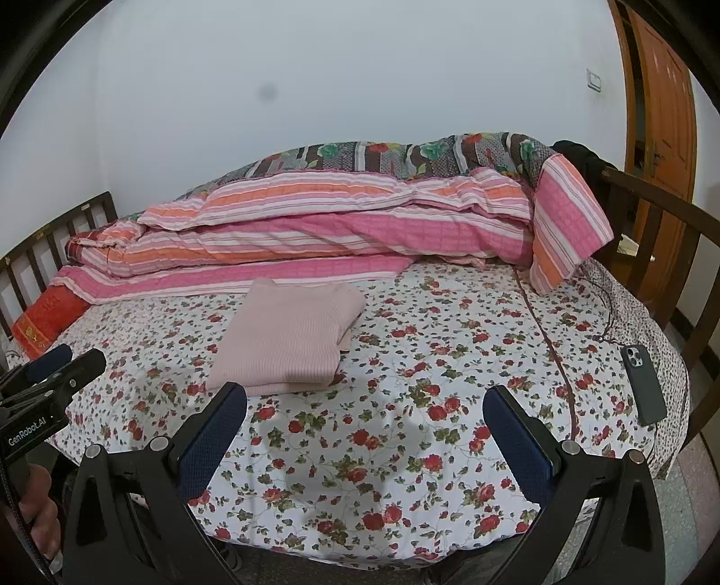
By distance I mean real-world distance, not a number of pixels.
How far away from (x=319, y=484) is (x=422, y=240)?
50.8cm

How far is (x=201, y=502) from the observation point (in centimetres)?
23.1

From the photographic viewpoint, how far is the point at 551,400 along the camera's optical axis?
0.286m

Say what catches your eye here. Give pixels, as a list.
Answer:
- orange-brown panelled wooden door (666, 113)

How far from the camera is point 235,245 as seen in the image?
2.032ft

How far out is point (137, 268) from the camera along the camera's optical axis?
653 millimetres

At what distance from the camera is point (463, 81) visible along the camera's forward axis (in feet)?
1.940

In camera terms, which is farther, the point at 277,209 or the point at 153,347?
the point at 277,209

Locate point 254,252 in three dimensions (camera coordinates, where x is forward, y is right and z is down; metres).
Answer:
(0.635, -0.273, -0.132)

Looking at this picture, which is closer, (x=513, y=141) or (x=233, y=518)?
(x=233, y=518)

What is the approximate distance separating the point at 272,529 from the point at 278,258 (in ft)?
1.911

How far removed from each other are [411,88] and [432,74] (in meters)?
0.089

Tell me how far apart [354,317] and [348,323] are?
2.5 cm

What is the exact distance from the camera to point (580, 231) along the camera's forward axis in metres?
0.408

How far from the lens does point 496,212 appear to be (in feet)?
1.811

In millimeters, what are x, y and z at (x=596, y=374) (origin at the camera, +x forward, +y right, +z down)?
(304, 350, 103)

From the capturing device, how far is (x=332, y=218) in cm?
58.5

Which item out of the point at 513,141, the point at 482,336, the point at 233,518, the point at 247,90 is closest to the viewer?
the point at 233,518
